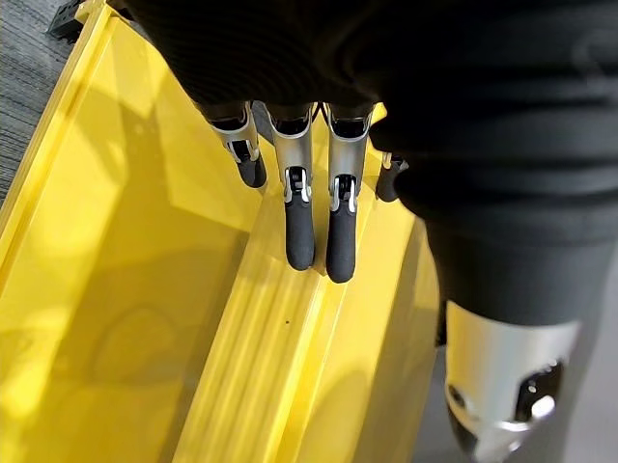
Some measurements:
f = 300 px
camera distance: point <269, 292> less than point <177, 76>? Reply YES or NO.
NO.
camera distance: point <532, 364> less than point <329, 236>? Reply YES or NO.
YES.
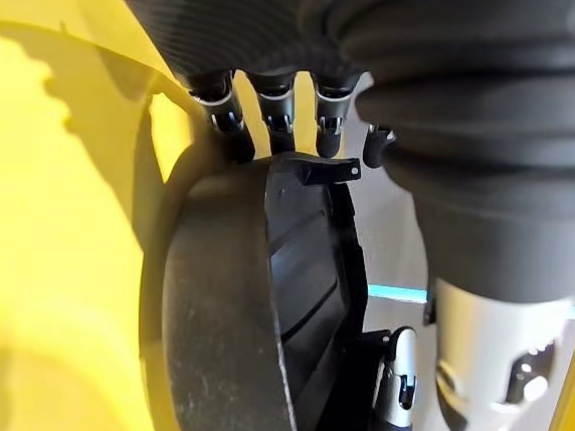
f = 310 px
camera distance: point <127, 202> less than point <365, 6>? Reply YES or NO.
NO.
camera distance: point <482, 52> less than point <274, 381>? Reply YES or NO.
YES.
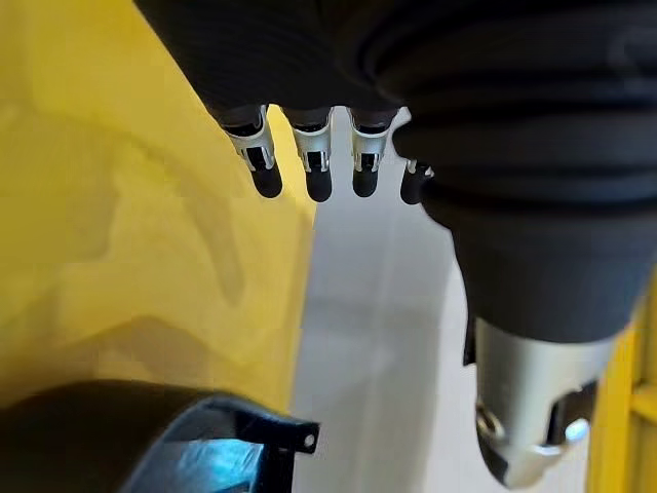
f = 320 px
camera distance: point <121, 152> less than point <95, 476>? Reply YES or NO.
NO.
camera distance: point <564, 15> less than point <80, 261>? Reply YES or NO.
YES.
